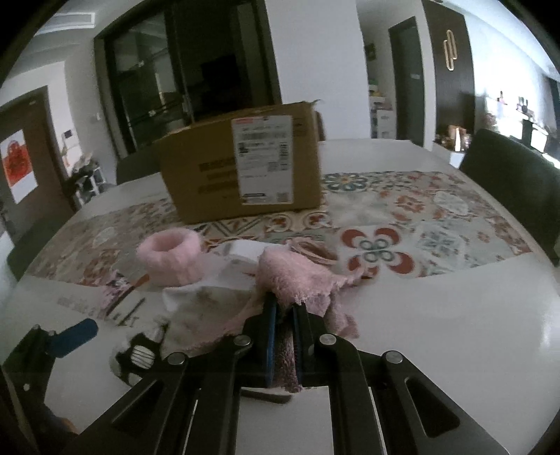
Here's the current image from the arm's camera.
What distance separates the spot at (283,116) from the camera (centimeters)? 23 centimeters
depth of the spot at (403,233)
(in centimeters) 25 centimeters
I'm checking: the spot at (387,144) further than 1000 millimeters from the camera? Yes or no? no
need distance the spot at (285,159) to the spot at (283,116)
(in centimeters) 6 centimeters
